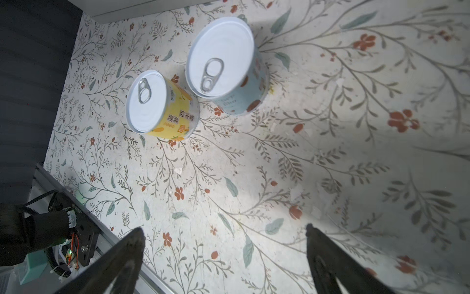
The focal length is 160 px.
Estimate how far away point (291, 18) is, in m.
0.191
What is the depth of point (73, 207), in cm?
35.8
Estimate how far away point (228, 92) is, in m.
0.149
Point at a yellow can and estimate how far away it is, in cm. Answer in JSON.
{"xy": [162, 110], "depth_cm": 18.3}
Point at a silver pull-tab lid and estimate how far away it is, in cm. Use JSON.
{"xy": [209, 80], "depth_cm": 16.1}
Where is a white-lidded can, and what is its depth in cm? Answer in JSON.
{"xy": [227, 75], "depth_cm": 15.2}
